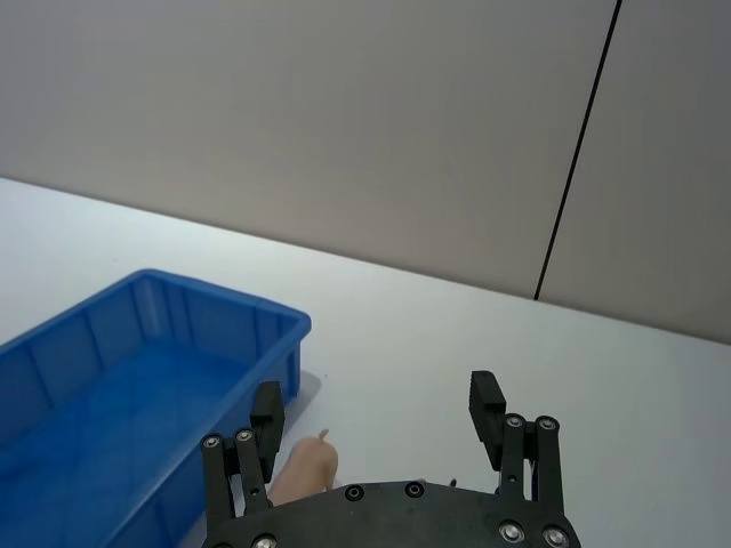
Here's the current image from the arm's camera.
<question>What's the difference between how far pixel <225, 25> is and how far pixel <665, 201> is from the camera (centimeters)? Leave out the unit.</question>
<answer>9.1</answer>
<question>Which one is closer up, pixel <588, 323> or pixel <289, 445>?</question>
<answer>pixel <289, 445></answer>
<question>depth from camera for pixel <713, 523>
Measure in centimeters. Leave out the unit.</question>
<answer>28.9</answer>
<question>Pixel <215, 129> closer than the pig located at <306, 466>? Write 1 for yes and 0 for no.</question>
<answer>0</answer>
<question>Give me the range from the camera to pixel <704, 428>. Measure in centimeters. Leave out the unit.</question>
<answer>35.8</answer>
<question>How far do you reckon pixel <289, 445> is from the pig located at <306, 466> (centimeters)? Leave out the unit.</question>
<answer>7.7</answer>
